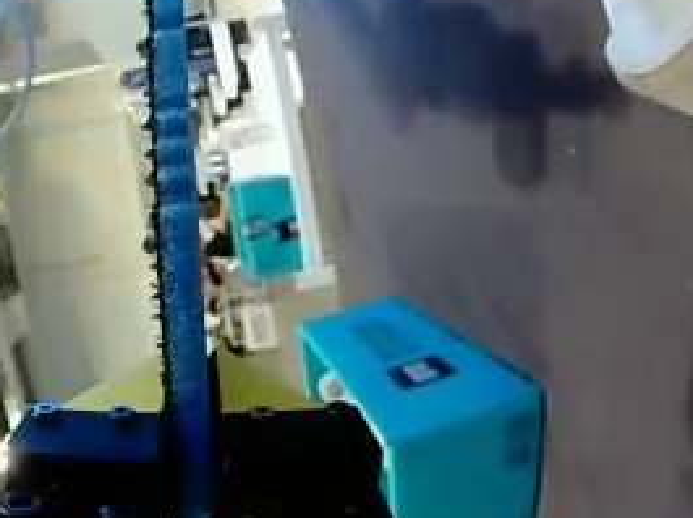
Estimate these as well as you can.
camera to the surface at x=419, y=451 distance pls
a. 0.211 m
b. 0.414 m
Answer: b.
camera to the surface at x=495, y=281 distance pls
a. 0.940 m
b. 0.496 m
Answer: b.
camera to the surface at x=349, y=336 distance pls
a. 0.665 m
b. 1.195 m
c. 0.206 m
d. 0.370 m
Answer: a.
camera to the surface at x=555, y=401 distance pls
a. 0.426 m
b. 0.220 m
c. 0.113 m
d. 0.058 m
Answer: a.
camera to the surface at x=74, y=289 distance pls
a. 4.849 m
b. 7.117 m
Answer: b.
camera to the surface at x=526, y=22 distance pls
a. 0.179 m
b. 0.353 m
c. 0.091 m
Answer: b.
